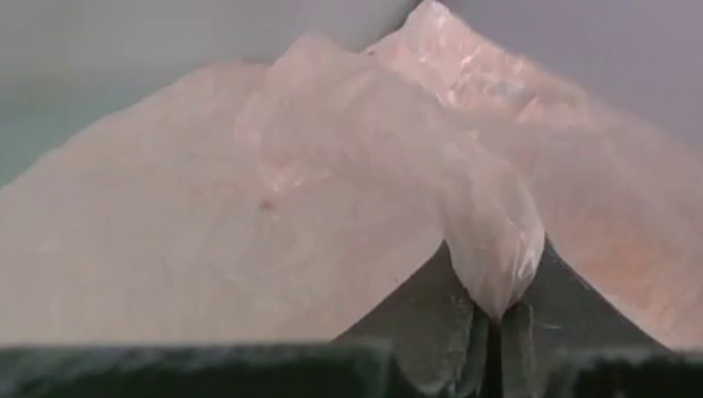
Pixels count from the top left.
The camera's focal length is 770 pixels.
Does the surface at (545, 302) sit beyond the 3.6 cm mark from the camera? yes
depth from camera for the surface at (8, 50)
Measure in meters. 0.746 m
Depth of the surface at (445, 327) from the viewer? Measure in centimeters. 8.4 cm
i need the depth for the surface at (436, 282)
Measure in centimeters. 9.8 cm
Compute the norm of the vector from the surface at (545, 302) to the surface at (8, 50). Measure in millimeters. 747 mm
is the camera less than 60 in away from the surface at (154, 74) yes
